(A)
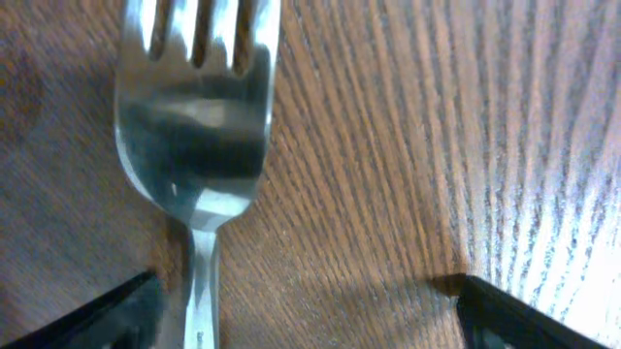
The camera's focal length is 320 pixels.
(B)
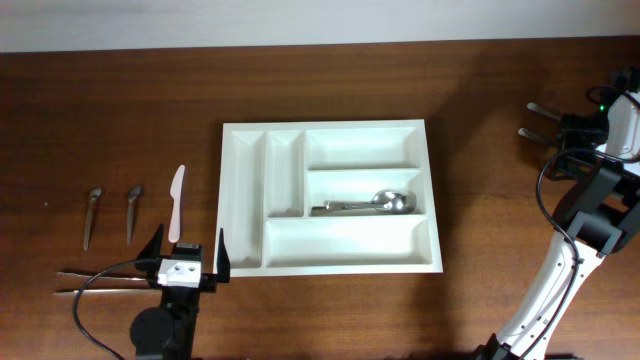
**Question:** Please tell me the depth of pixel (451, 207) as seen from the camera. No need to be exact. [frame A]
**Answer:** 8 cm

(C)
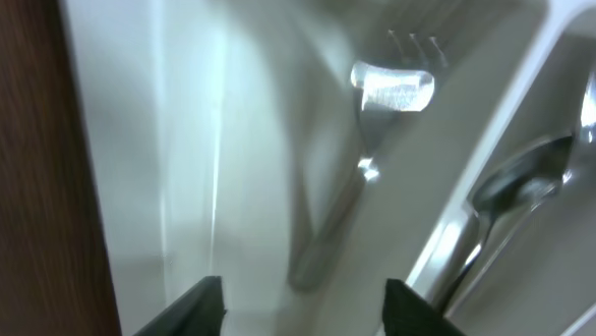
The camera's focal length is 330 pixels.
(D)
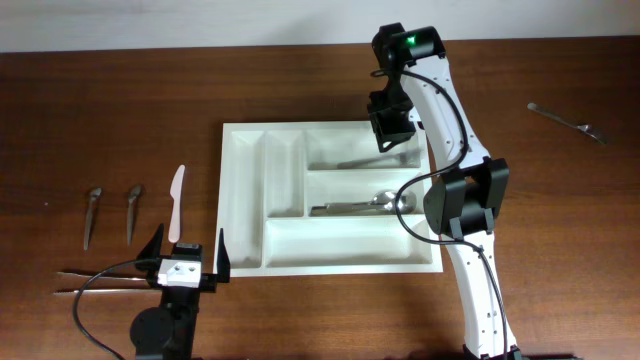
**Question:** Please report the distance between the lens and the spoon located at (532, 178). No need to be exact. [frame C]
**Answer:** 15 cm

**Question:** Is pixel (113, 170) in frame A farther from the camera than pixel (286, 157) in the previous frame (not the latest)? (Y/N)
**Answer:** N

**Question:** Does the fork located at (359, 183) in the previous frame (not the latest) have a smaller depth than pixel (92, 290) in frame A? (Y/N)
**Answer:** N

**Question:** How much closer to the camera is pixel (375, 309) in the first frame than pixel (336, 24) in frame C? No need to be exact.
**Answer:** 2 cm

